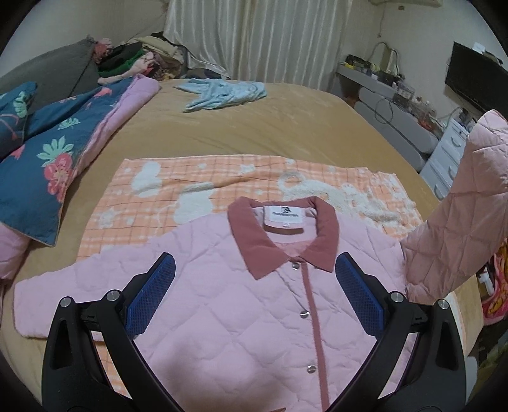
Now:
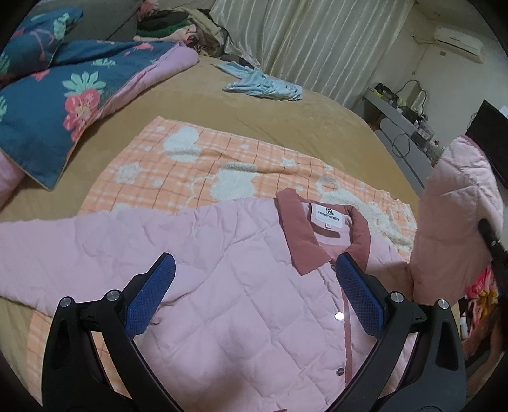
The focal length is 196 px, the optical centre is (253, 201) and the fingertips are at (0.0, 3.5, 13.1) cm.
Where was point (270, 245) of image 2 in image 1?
[223, 256]
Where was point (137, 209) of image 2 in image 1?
[116, 247]
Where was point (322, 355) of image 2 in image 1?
[287, 354]
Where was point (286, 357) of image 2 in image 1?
[247, 356]
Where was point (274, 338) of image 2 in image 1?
[234, 340]
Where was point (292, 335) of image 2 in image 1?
[252, 336]
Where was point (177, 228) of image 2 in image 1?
[142, 257]
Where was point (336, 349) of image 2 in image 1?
[303, 347]
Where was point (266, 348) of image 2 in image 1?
[226, 349]
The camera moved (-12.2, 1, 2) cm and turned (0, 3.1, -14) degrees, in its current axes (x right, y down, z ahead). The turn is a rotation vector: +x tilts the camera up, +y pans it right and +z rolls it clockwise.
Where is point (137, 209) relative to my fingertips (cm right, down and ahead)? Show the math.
Match in image 1: (116, 247)
Lens distortion: too large to triangulate
Depth by eye ≈ 27.3 cm
Right of the camera ≈ -18.4 cm
Down from the camera ≈ 1.2 cm
Offset = (right, down, depth) − fingertips = (-18.4, 1.2, 27.3) − (0.0, 3.5, 13.1) = (-18.4, -2.3, 14.2) cm
Between the fingers? no
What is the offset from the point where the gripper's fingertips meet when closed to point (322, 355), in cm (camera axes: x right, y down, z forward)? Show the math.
Match in image 1: (287, 354)
Lens distortion: too large to triangulate
Depth by eye ≈ 21.0 cm
Right of the camera ≈ 10.2 cm
Down from the camera ≈ 22.9 cm
Offset = (right, down, depth) − fingertips = (10.2, 22.9, 21.0) − (0.0, 3.5, 13.1) = (10.2, 19.4, 7.9) cm
Between the fingers? no
